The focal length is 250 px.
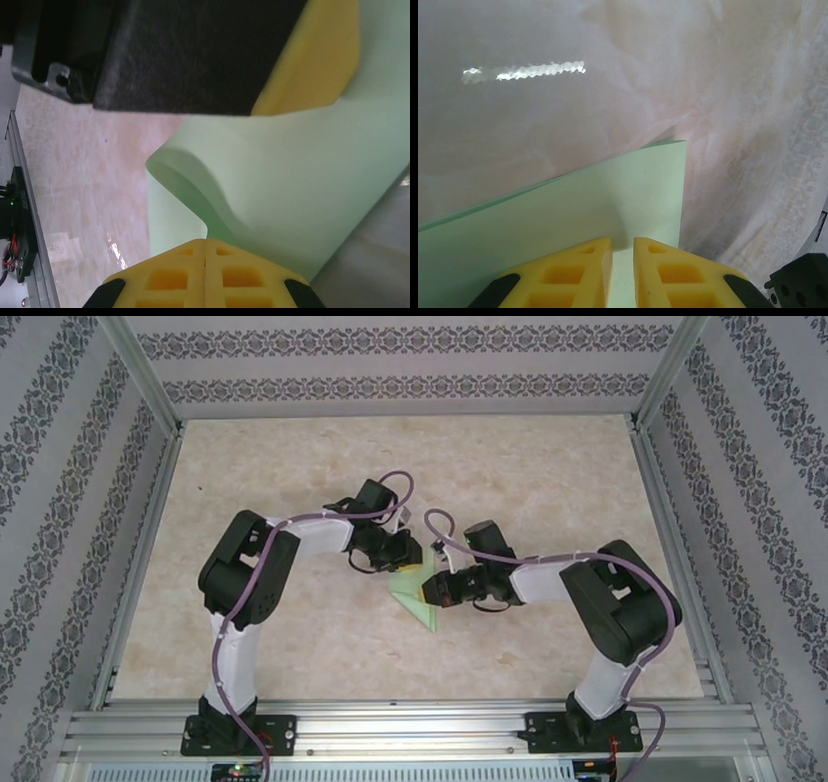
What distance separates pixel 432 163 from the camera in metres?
0.048

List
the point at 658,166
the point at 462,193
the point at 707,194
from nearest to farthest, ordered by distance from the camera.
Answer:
the point at 462,193, the point at 658,166, the point at 707,194

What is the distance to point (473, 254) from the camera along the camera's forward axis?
0.060m

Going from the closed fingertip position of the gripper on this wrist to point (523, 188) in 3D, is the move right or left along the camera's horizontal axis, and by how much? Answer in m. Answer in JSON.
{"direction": "left", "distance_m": 0.025}

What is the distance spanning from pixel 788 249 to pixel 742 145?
0.315 metres

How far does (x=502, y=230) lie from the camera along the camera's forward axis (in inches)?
2.48

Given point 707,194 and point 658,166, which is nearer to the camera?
point 658,166

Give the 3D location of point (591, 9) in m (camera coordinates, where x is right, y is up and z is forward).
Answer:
(-0.007, 0.036, 0.061)

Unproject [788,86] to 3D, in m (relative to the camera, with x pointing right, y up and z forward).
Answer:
(0.112, 0.046, 0.165)

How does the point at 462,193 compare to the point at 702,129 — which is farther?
the point at 702,129

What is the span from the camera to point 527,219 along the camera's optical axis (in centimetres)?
6.6

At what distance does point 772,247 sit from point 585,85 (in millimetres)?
311

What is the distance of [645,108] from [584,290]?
0.183 ft

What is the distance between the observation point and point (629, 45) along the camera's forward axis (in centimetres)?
7.2

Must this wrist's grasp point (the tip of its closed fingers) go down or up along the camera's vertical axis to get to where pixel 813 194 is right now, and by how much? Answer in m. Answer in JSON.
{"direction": "down", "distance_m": 0.023}

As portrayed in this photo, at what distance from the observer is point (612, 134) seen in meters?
0.077

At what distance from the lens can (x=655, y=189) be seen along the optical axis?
9.9 cm

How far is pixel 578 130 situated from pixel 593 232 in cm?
3.5

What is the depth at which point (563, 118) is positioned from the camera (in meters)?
0.065

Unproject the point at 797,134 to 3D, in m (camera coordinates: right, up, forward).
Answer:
(0.154, 0.019, 0.215)

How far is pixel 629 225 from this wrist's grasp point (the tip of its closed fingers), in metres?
0.009

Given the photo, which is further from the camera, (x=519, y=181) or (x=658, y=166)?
(x=658, y=166)

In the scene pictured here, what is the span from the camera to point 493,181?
0.057 m

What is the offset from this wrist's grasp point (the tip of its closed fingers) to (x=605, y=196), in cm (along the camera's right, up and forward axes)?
(-0.5, 2.1, -1.2)

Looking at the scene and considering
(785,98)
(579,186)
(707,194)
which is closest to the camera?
(579,186)
